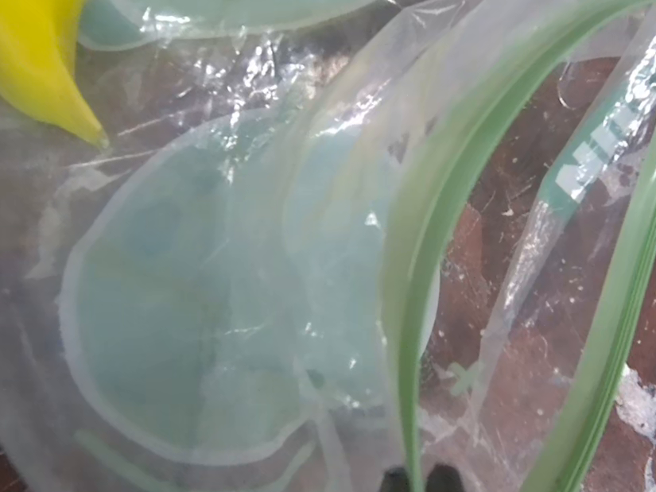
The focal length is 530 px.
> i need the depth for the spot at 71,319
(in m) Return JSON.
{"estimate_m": 0.167}
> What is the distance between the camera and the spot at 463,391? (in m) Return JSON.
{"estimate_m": 0.171}
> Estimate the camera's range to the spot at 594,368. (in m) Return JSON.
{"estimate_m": 0.178}
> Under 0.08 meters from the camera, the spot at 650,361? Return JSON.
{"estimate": false}
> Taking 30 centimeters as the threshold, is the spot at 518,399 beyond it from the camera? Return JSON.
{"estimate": false}
